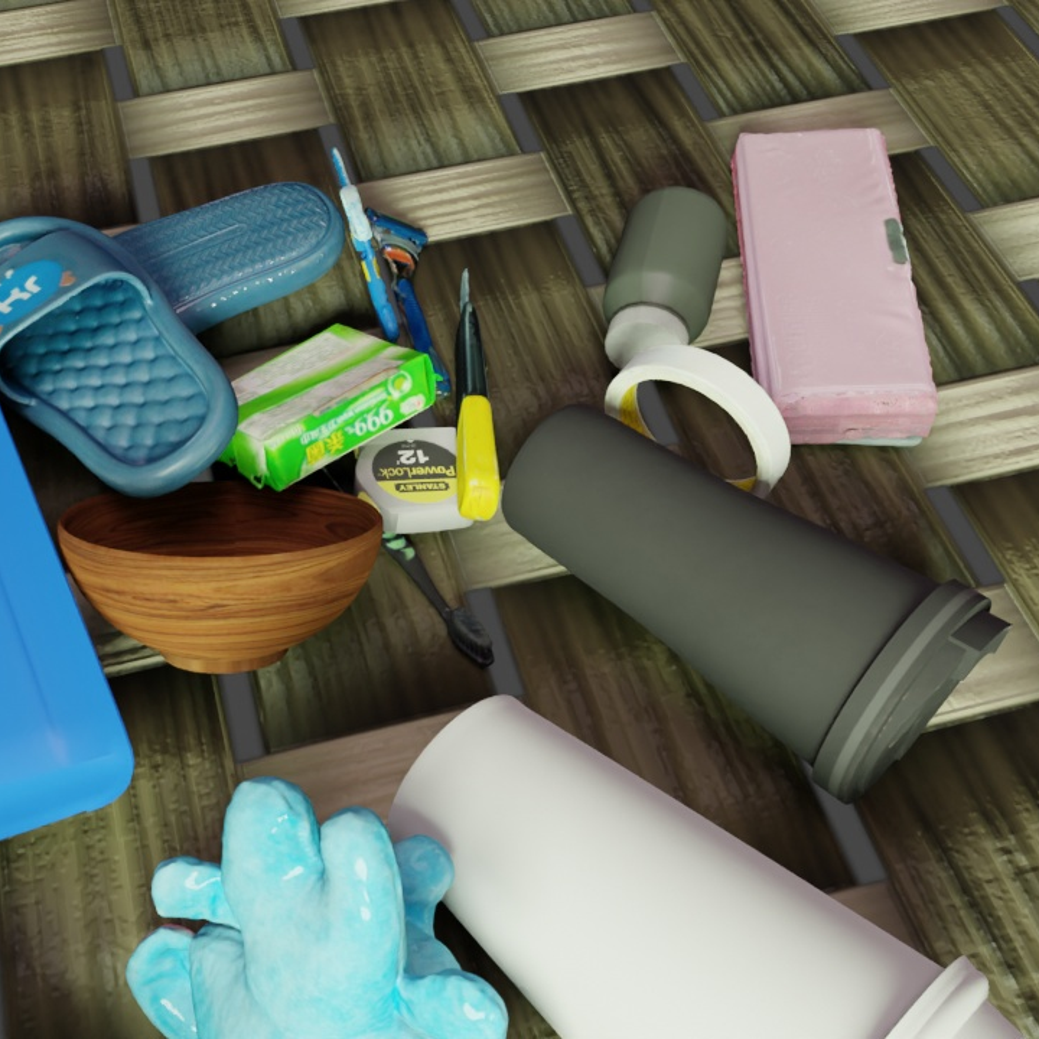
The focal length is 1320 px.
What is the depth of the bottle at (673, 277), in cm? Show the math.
Edge pixels: (666, 186), (620, 367)
Physical size across the view ≈ 10.5 cm
Apparent size = √((666 − 620)² + (367 − 186)²) = 187 px
Distance = focal length × physical size / apparent size = 1320 × 10.5 / 187 = 74.1 cm
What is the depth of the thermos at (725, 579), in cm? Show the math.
Edge pixels: (554, 412), (927, 727)
Physical size across the view ≈ 22.4 cm
Apparent size = √((927 − 554)² + (727 − 412)²) = 488 px
Distance = focal length × physical size / apparent size = 1320 × 22.4 / 488 = 60.6 cm
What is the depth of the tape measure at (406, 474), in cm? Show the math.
Edge pixels: (356, 481), (458, 481)
Physical size across the view ≈ 5.2 cm
Apparent size = 458 − 356 = 102 px
Distance = focal length × physical size / apparent size = 1320 × 5.2 / 102 = 67.3 cm
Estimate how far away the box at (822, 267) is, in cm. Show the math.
Edge pixels: (818, 130), (852, 445)
Physical size across the view ≈ 18.2 cm
Apparent size = √((852 − 818)² + (445 − 130)²) = 317 px
Distance = focal length × physical size / apparent size = 1320 × 18.2 / 317 = 75.8 cm
